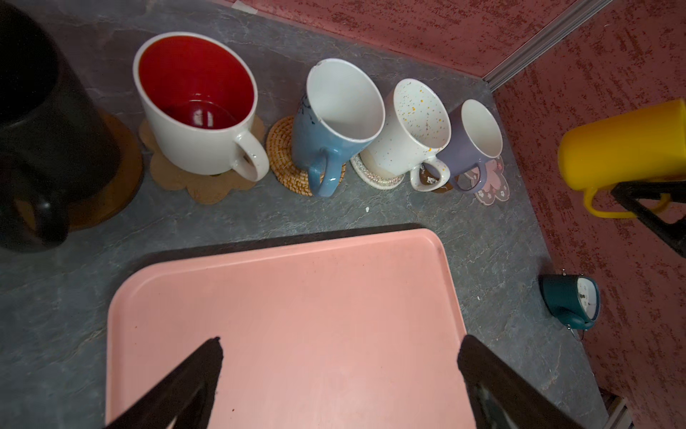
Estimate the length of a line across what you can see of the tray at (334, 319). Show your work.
True size ~ 39.4 cm
Opposite edges: (108, 329), (465, 329)
Size in pixels = 465 - 108 = 357 px
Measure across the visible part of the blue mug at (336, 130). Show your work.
True size ~ 6.6 cm
Opposite edges: (300, 103), (361, 150)
Size in pixels = sqrt((361 - 300)**2 + (150 - 103)**2) = 77 px
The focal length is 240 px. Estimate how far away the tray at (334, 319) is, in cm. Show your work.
Depth = focal length * true size / size in pixels = 240 * 39.4 / 357 = 26.5 cm
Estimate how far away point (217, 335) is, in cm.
22.0
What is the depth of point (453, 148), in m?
0.343
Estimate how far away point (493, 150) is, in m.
0.356
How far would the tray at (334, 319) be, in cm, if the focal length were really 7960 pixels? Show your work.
Depth = focal length * true size / size in pixels = 7960 * 39.4 / 357 = 878.5 cm
